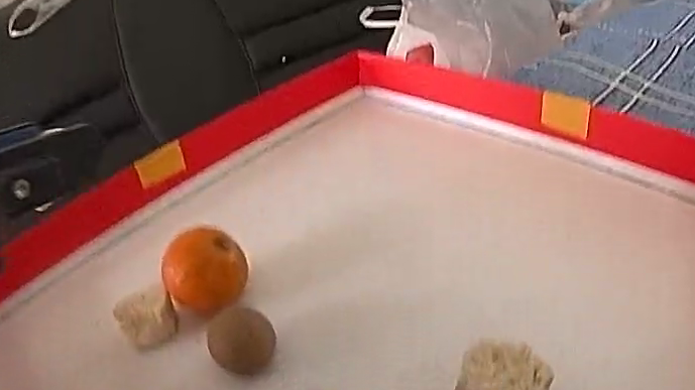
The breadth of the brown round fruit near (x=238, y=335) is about 2 cm.
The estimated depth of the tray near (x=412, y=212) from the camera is 26 cm.
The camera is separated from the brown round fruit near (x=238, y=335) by 19 cm.
